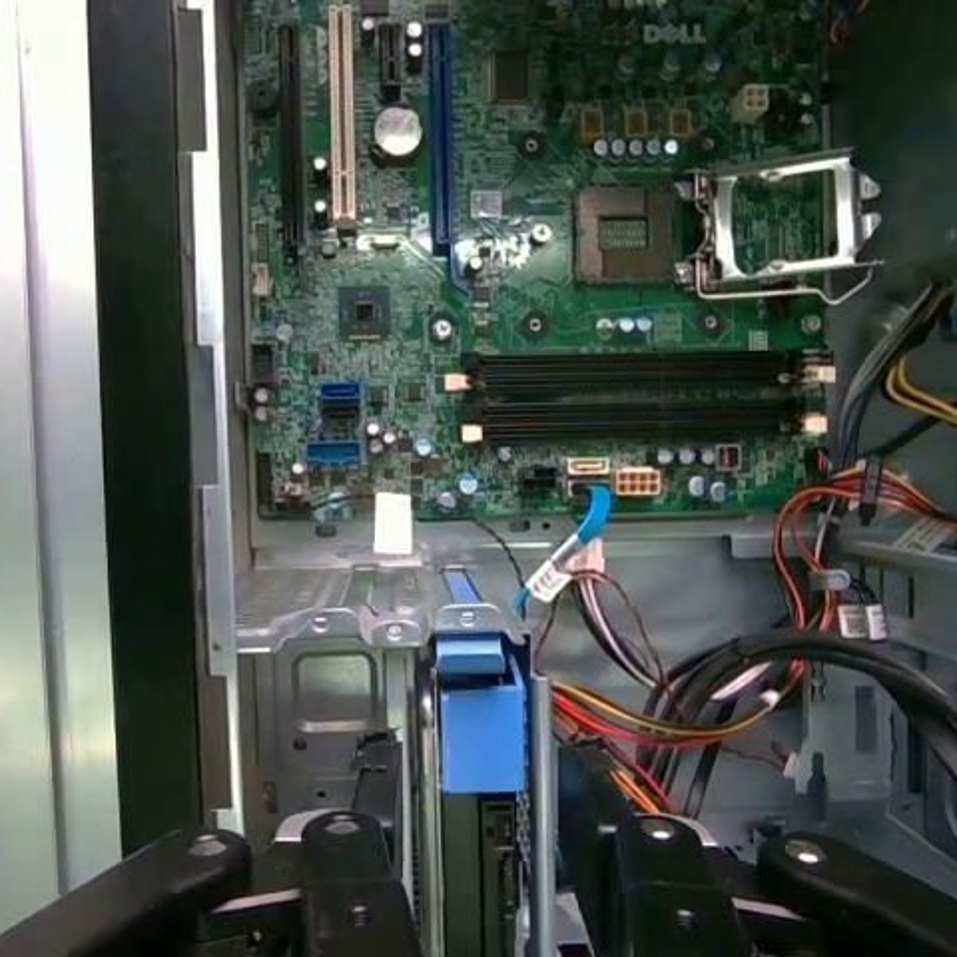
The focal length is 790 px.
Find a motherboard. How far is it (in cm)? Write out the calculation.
Pixel: (523, 298)
Edge pixels: (250, 259), (848, 259)
Apparent size = 848 - 250 = 598 px
Physical size ~ 24.0 cm
Depth = focal length * physical size / apparent size = 790 * 24.0 / 598 = 31.7 cm
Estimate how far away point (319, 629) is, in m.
0.19
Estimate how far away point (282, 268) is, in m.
0.33
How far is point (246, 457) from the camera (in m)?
0.33
